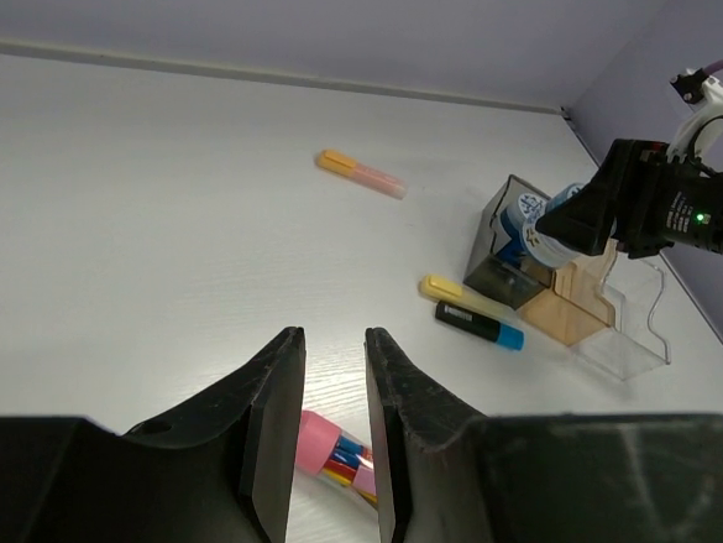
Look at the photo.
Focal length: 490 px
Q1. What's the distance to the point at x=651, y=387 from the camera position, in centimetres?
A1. 60.2cm.

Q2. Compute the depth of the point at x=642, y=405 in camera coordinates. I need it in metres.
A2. 0.579m.

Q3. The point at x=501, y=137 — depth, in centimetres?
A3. 79.4cm.

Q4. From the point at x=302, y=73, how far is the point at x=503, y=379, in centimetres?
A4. 50.0cm.

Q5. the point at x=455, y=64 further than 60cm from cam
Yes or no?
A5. Yes.

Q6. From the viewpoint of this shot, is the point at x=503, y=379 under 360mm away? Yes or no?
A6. No.

